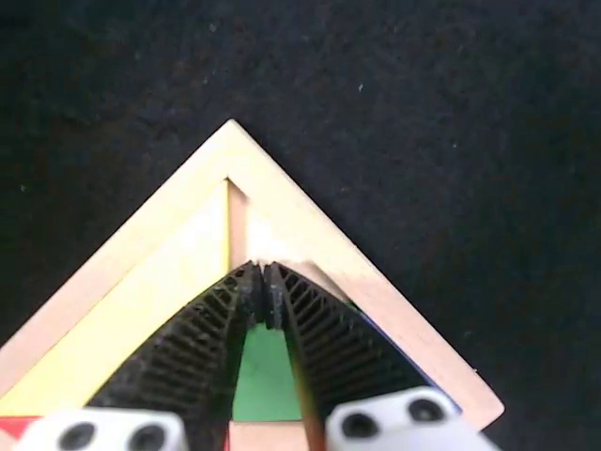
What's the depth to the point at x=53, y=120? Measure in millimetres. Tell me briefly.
The range from the camera to the point at x=53, y=120 is 108 millimetres.
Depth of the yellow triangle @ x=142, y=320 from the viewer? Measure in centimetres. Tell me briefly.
The estimated depth of the yellow triangle @ x=142, y=320 from the camera is 12.5 centimetres.
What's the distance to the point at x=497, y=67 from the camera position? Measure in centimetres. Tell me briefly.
Seen from the camera, the point at x=497, y=67 lies at a depth of 11.2 centimetres.
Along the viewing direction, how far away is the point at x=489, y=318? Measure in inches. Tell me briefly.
The point at x=489, y=318 lies at roughly 5.3 inches from the camera.
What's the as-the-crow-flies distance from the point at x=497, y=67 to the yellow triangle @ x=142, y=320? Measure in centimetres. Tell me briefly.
Measured in 3D, the distance from the point at x=497, y=67 to the yellow triangle @ x=142, y=320 is 12.0 centimetres.
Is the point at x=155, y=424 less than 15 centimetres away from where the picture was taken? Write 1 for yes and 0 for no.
1
